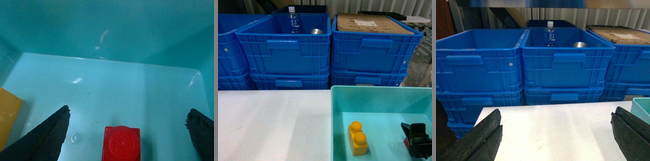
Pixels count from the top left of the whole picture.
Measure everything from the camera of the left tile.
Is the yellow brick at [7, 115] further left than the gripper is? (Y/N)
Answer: Y
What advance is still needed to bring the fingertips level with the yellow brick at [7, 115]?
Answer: roughly 35 mm
